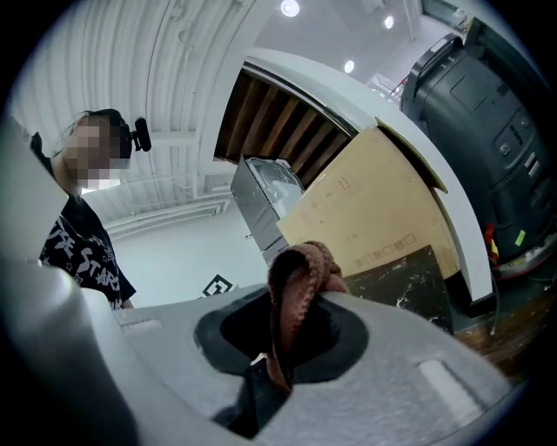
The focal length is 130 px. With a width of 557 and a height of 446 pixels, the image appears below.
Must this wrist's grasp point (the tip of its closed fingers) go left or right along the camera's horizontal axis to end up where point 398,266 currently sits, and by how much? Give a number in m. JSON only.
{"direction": "right", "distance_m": 0.286}

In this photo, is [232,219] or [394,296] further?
[232,219]

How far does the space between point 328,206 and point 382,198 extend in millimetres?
161

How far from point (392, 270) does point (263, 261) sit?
2704mm

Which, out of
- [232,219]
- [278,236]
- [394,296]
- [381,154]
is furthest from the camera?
[232,219]

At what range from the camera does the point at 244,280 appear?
7.783 feet

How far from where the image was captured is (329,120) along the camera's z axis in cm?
137.5

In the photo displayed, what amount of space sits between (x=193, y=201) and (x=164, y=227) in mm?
782

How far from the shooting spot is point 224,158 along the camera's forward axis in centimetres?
182.8

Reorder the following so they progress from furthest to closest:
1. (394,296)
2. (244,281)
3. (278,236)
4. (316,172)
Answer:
(244,281), (316,172), (278,236), (394,296)

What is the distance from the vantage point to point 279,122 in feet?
4.888

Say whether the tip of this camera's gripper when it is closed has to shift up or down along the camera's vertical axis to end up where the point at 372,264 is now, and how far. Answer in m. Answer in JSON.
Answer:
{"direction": "down", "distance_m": 0.087}

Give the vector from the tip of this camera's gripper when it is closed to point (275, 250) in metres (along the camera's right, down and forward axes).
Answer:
(-0.043, 0.203, 0.989)

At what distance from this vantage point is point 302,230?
0.510m

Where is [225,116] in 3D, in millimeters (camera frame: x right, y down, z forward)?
(-729, -1367, 1394)

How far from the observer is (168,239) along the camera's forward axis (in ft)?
6.678

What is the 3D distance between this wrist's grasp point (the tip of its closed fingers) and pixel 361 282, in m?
0.313

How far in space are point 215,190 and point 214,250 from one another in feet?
3.783

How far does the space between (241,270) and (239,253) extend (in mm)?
340

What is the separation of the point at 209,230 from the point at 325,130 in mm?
2718

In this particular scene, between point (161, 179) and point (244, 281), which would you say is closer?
point (161, 179)

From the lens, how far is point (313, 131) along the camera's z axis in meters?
1.614

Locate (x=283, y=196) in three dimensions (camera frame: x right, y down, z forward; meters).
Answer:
(0.016, -0.197, 1.076)

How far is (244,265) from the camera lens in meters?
2.526

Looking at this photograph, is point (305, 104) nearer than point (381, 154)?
No

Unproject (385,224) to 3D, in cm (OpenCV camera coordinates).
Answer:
(28.8, 1.1, 30.7)

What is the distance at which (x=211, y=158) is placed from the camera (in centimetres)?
165.9
